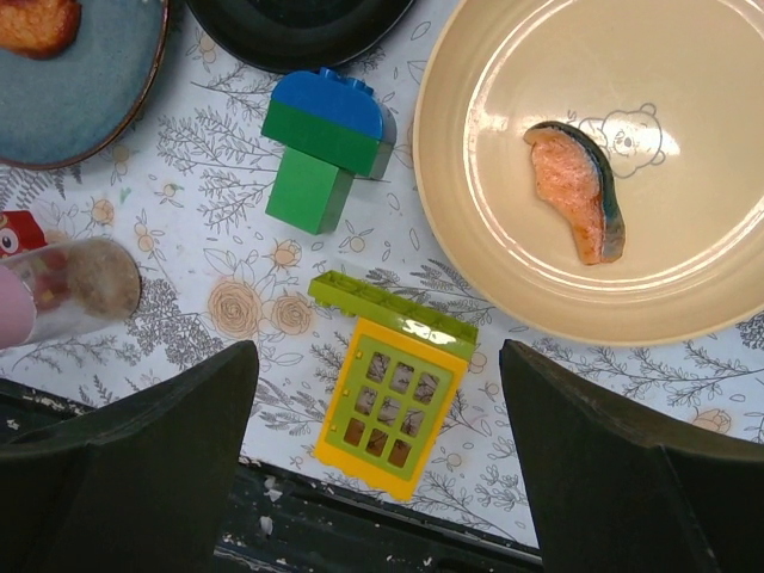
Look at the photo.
Prompt: If the centre marker had to be moved to sit on the blue plate located at x=67, y=104, should the marker go right or left?
Response: Left.

Prompt: If the camera pans steadily, which direction, right or left, makes the cream plate located at x=659, y=78 drop out of view soonest?
Response: Left.

